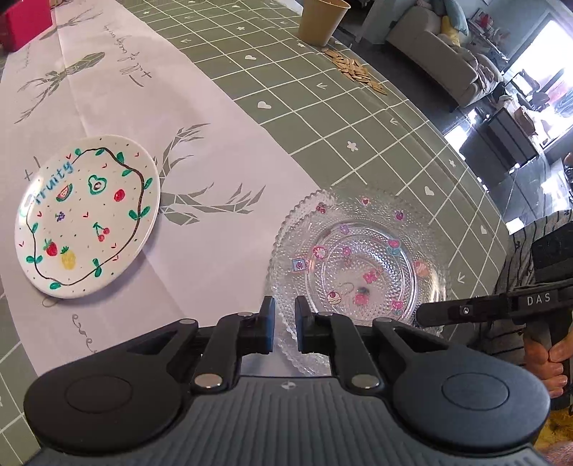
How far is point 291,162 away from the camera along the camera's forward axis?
0.801 feet

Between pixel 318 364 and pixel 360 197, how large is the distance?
12.8 centimetres

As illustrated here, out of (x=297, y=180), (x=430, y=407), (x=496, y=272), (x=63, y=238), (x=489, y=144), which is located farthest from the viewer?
(x=489, y=144)

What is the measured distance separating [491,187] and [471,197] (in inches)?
84.71

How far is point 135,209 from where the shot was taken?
0.183 meters

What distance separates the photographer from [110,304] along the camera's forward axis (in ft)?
0.523

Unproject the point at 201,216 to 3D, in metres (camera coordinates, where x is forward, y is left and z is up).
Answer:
(0.203, 0.067, 0.018)

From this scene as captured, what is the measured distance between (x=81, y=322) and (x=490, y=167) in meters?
2.787

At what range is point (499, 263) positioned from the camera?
0.280m

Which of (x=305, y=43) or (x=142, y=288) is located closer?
(x=142, y=288)

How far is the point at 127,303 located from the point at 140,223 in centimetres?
5.9

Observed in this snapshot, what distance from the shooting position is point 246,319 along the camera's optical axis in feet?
0.332

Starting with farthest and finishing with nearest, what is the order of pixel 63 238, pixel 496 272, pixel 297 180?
pixel 496 272
pixel 297 180
pixel 63 238

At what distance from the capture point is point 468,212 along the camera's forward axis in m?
0.293

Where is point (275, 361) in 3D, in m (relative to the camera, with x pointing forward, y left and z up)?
(0.174, 0.008, -0.086)

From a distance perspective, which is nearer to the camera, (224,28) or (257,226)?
(257,226)

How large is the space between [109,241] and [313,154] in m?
0.201

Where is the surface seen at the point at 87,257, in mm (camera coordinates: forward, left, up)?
(160, 151, -14)

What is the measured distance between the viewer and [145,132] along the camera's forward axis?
0.714 feet

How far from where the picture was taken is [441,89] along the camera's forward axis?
188.6cm

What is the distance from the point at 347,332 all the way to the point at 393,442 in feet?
0.150

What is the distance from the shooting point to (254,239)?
207 mm

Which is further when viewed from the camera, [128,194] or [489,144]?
[489,144]
